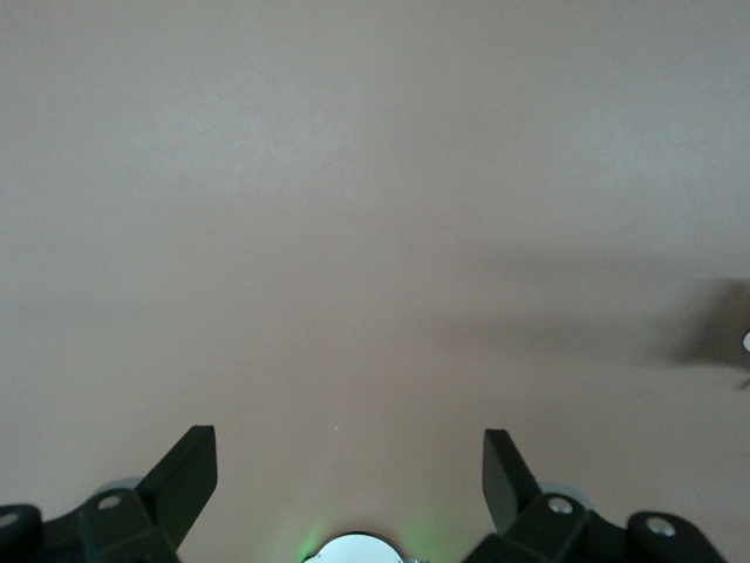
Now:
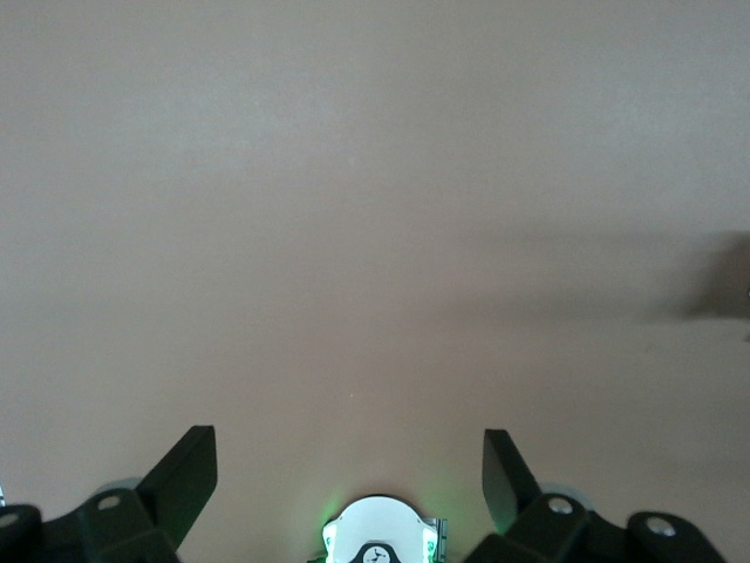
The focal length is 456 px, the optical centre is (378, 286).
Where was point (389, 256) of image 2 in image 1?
[381, 287]
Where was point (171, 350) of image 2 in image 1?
[154, 372]
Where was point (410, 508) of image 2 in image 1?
[391, 548]
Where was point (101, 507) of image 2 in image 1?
on the gripper
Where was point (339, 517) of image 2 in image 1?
[317, 555]
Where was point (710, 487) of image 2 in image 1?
hidden
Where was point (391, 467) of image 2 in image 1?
[374, 504]
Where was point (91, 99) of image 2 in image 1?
[89, 115]
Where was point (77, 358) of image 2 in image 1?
[56, 376]
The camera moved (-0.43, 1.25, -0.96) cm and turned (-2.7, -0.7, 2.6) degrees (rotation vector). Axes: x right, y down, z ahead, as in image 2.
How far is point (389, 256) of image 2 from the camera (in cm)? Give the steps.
In image 1: (381, 287)
Lens distortion: small
Corrected for the turn = (381, 287) rotated by (2.7, 0.7, -2.6) degrees = (386, 265)
Disparity in y = 265 - 256 = 9 px, too small to triangulate
Estimated depth ~ 60.3 cm
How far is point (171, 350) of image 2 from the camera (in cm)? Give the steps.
In image 1: (154, 372)
Lens distortion: small
Corrected for the turn = (154, 372) rotated by (2.7, 0.7, -2.6) degrees = (166, 359)
Disparity in y = 359 - 350 = 9 px, too small to triangulate
Estimated depth ~ 66.1 cm
